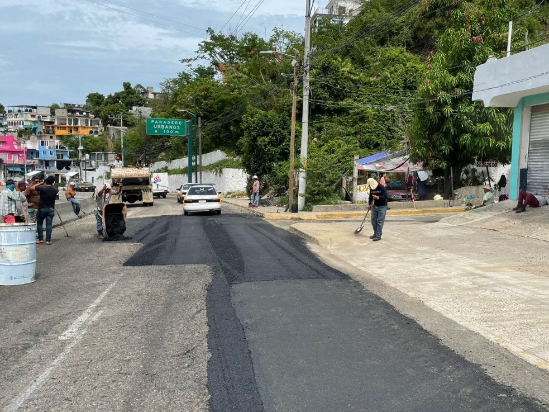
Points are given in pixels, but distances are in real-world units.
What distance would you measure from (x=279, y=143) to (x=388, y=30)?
811 inches

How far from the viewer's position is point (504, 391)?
14.4ft

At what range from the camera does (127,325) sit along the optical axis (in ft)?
20.7

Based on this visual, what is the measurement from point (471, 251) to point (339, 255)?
307cm

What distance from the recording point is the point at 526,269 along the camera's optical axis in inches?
378

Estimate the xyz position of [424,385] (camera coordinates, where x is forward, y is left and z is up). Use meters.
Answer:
(4.50, -1.34, -1.60)

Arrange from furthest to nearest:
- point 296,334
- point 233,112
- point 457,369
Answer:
point 233,112
point 296,334
point 457,369

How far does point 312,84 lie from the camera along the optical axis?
40.2 meters

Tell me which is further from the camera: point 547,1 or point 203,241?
point 547,1

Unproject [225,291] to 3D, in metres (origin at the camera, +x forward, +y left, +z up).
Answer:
(8.11, 0.77, -1.36)

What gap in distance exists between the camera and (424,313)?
7005mm

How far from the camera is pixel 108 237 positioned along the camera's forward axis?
14.7 m

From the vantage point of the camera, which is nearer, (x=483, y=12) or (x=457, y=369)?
(x=457, y=369)

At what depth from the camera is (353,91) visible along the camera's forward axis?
40079 mm

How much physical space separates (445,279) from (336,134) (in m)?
27.7

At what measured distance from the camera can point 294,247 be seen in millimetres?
13328

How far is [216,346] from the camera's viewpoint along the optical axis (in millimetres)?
5513

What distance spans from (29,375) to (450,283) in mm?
6665

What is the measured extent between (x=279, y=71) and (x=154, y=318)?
50304 millimetres

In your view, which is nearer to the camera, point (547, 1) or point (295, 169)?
point (295, 169)

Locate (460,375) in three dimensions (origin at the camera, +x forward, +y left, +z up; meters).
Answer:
(4.74, -1.75, -1.60)

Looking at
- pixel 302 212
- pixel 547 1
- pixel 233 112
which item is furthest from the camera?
pixel 233 112

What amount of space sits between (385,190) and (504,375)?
889 cm
